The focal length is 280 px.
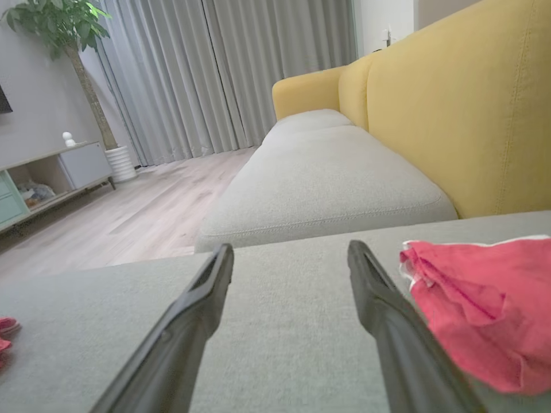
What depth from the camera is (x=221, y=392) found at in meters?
0.201

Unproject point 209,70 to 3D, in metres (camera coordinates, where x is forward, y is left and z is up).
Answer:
(3.516, 0.783, 1.604)

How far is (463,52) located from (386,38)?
1.792 m

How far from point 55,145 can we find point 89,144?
0.388m

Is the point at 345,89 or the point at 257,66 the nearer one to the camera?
the point at 345,89

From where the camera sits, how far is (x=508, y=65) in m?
0.421

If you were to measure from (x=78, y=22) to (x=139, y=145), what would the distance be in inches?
57.34

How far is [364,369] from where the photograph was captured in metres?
0.193

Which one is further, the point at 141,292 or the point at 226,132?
the point at 226,132

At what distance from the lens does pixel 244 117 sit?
3674 mm

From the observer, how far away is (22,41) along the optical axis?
2610 mm

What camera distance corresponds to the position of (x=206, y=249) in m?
0.600

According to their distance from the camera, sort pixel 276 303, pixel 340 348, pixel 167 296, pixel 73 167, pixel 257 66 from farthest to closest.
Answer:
1. pixel 257 66
2. pixel 73 167
3. pixel 167 296
4. pixel 276 303
5. pixel 340 348

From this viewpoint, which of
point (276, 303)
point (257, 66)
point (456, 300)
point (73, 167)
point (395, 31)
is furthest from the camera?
point (257, 66)

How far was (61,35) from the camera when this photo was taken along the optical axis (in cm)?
281.6

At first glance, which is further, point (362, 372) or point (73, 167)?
point (73, 167)

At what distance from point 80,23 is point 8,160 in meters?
1.472

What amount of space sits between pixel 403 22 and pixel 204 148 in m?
2.774

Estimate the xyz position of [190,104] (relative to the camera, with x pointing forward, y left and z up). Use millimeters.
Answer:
(3676, 1051, 1263)

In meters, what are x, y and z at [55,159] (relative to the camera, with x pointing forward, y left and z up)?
(2.394, 1.804, 0.383)

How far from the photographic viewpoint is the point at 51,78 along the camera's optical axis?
2.853 meters

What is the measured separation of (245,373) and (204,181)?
2421mm

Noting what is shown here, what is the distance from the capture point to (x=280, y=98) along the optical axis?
2.750 m
